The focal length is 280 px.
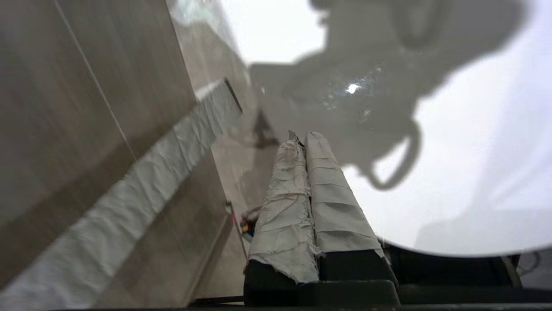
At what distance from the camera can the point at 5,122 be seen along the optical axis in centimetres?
33.6

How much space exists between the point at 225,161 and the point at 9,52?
1.979ft

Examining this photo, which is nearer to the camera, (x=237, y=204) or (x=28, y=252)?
(x=28, y=252)

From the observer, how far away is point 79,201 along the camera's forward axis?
1.432ft

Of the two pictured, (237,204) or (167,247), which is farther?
(237,204)

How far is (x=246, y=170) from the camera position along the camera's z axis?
35.73 inches

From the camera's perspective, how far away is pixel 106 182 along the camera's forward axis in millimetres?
491

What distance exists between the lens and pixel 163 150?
484 mm

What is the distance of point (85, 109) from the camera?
1.460 feet

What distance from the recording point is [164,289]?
68.5cm

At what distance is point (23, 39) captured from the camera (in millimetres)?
357

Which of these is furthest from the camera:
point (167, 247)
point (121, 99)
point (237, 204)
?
point (237, 204)

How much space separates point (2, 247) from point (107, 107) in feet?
0.832

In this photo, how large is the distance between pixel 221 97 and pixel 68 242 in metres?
0.455

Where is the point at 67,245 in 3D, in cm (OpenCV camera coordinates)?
(-23.7, 9.6, 31.1)

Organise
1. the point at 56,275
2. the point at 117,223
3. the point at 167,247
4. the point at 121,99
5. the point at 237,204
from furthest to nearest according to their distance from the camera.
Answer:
the point at 237,204 → the point at 167,247 → the point at 121,99 → the point at 117,223 → the point at 56,275

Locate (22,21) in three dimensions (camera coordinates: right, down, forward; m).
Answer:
(-0.328, -0.179, 0.356)

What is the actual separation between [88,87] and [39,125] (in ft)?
0.351

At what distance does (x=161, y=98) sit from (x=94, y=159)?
0.230 metres

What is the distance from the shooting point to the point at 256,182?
934 millimetres

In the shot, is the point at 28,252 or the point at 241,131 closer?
the point at 28,252

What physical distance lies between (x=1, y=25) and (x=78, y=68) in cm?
10.2

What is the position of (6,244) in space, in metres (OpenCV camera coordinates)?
(-0.332, 0.103, 0.339)
